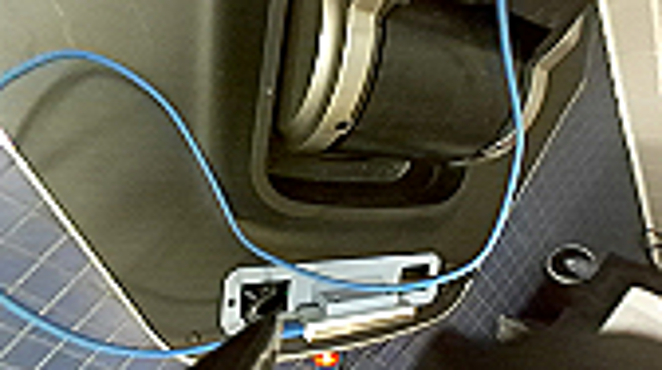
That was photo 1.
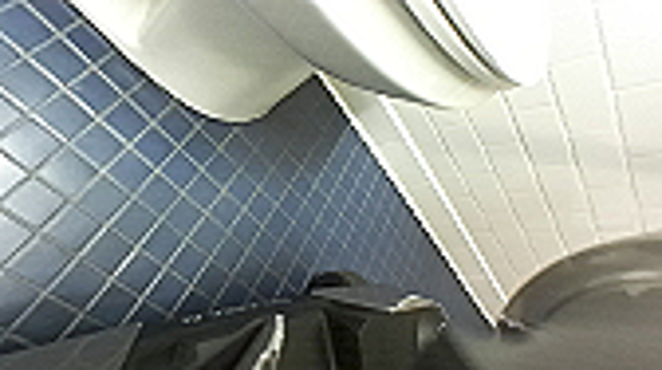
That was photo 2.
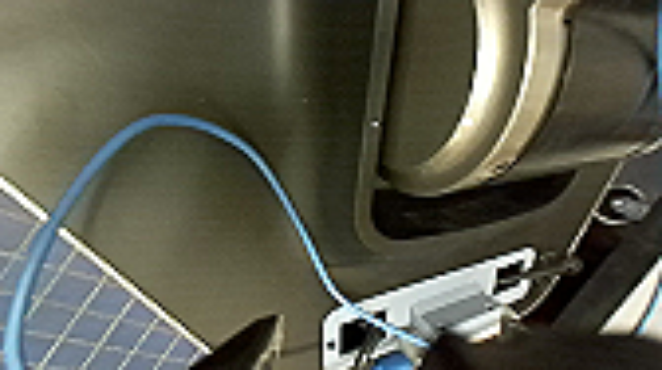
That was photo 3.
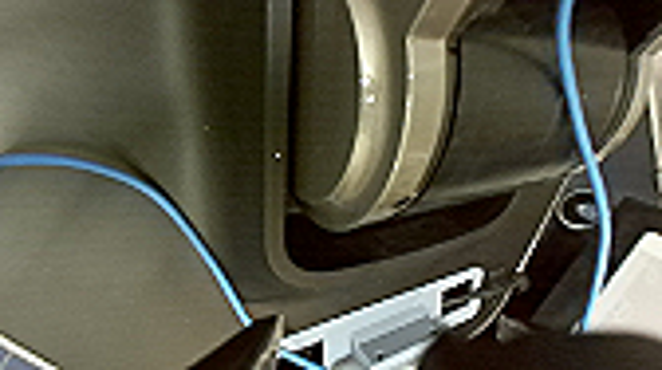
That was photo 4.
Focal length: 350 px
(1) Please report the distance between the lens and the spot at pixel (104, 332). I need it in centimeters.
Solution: 17.8 cm.
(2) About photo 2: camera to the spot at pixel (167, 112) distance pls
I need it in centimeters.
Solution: 57.4 cm.
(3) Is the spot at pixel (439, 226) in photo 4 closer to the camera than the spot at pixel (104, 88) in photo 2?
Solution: Yes.
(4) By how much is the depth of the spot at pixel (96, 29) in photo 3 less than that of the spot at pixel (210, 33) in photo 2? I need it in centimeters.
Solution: 32.5 cm.
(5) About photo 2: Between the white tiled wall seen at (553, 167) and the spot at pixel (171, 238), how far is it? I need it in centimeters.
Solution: 74.6 cm.
